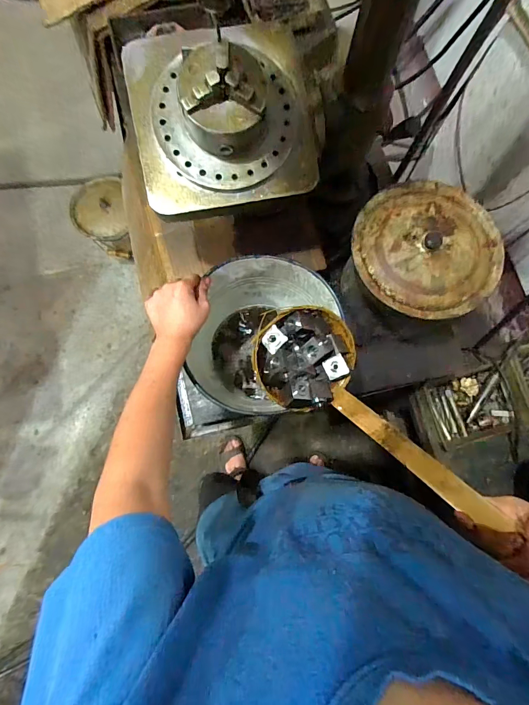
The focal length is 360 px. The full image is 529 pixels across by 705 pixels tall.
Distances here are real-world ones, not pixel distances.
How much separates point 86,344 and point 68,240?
52.5 centimetres

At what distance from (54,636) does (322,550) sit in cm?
19.9

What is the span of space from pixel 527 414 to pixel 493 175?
649 millimetres

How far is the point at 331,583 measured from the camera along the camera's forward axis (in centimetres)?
25.4

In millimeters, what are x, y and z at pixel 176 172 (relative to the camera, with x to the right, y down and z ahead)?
(-132, -270, 536)

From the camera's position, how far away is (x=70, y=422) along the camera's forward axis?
54.98 inches

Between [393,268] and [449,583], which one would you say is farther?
[393,268]

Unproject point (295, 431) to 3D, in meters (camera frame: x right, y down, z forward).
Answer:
(0.121, 0.309, 1.392)

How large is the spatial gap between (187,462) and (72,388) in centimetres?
53.4

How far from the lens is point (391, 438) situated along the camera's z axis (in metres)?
0.429

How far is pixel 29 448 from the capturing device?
135.9cm

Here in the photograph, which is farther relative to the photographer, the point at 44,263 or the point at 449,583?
the point at 44,263

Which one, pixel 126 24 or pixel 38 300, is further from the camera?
pixel 38 300

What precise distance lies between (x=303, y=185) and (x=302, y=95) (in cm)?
13.1

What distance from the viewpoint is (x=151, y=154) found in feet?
1.743

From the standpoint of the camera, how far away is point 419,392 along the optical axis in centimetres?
94.9

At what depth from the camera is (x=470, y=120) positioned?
3.279 ft

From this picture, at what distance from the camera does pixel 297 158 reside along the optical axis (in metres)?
0.544

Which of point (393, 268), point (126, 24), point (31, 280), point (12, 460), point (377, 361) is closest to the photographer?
point (393, 268)

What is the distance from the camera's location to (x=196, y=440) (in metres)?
1.366

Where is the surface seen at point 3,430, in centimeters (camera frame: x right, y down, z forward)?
(-100.6, 30.1, 137.6)

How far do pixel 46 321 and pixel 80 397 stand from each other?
0.345m

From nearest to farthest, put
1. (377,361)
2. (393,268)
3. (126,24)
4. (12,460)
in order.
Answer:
(393,268) < (377,361) < (126,24) < (12,460)
